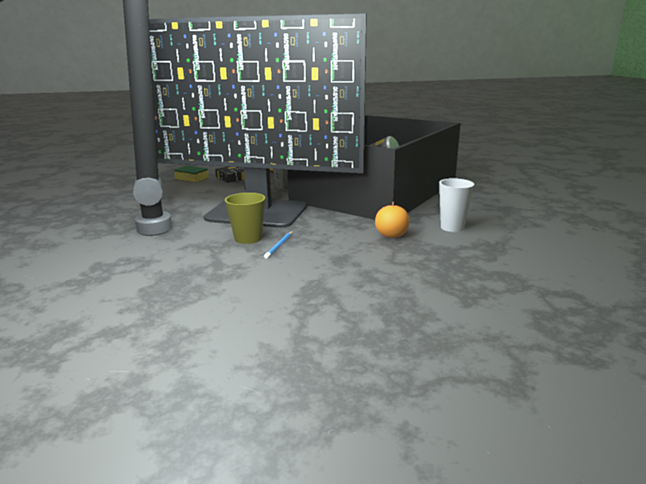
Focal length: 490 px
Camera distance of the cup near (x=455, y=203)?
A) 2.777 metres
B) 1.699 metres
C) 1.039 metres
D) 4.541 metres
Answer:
C) 1.039 metres
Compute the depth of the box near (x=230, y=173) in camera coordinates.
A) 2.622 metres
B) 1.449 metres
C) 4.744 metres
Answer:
B) 1.449 metres
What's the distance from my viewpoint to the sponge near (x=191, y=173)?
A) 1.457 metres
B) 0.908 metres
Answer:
A) 1.457 metres
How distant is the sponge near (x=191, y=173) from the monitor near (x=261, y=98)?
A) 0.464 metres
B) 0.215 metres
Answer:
A) 0.464 metres
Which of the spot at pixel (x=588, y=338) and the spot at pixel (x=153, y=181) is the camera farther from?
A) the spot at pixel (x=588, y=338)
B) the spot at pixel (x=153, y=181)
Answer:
B) the spot at pixel (x=153, y=181)
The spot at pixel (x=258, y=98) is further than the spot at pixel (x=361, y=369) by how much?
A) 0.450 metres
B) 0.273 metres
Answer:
A) 0.450 metres
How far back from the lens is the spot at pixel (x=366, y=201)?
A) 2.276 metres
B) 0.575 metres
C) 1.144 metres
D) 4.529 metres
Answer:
C) 1.144 metres
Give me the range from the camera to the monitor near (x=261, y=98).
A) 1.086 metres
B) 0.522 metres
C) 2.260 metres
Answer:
A) 1.086 metres
